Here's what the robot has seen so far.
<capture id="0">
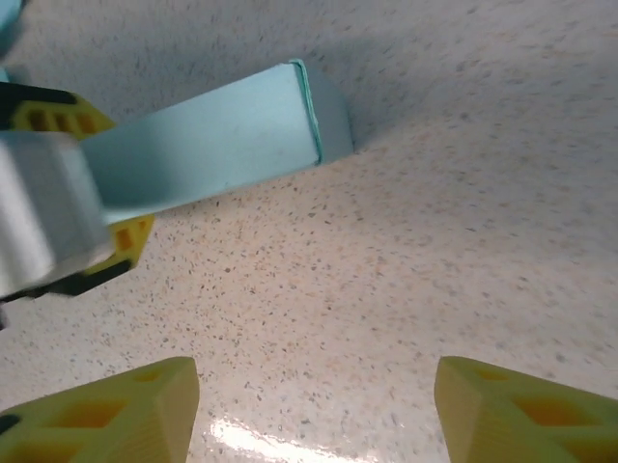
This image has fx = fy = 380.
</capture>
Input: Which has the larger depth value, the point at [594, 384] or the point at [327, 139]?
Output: the point at [594, 384]
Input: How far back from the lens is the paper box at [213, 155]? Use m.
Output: 0.156 m
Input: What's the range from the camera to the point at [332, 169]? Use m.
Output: 0.247 m
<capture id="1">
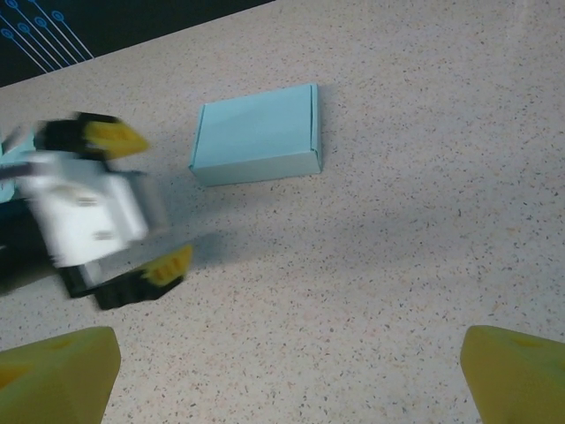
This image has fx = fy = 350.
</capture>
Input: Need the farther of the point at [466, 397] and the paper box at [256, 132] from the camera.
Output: the paper box at [256, 132]
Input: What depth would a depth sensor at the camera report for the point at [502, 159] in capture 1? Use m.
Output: 0.351 m
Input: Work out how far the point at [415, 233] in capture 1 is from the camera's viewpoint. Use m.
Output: 0.341 m
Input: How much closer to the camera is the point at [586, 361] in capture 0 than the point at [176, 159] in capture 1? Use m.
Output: 0.284 m
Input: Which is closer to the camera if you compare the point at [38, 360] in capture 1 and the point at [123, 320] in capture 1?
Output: the point at [38, 360] in capture 1
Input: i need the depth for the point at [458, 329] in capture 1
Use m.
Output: 0.293 m
